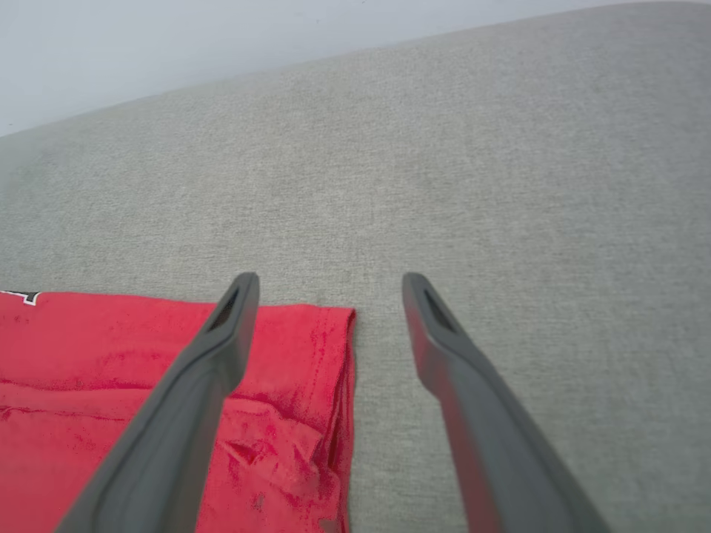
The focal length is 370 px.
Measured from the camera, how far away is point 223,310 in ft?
0.297

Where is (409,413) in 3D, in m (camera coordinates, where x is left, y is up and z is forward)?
(-0.026, -0.071, 0.178)

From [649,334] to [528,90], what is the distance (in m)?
0.197

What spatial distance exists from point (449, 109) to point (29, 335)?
1.147 ft

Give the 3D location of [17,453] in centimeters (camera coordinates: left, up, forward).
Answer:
(20.1, -11.2, 19.2)

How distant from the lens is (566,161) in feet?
0.773

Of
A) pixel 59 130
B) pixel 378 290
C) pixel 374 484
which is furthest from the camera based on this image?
pixel 59 130

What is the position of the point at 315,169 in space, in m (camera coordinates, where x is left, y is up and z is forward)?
(0.031, 0.074, 0.269)

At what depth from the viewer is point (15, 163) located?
1.309 ft

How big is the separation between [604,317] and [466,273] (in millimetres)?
68

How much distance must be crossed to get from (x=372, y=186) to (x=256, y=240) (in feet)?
0.289

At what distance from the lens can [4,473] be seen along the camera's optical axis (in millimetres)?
189

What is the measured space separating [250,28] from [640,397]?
21.23 inches

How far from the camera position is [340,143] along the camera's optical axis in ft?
0.923

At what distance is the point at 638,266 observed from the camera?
7.65 inches

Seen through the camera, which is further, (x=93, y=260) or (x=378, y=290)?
(x=93, y=260)

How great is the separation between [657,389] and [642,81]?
226mm

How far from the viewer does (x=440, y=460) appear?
16.8 centimetres

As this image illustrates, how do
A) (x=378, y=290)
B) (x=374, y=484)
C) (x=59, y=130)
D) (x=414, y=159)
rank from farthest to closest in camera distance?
(x=59, y=130)
(x=414, y=159)
(x=378, y=290)
(x=374, y=484)

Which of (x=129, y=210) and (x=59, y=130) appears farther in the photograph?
(x=59, y=130)

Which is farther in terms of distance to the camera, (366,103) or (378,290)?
(366,103)

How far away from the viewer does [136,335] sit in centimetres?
21.4

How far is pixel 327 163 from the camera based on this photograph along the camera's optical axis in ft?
0.887
